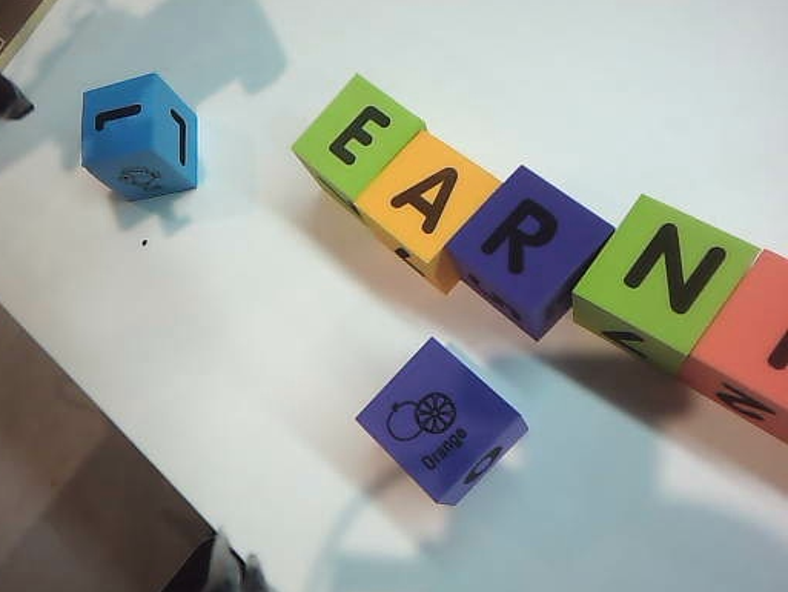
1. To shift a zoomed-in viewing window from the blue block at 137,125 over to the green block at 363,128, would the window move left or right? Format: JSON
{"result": "right"}
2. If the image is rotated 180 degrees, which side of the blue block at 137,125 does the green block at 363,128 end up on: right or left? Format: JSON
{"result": "left"}
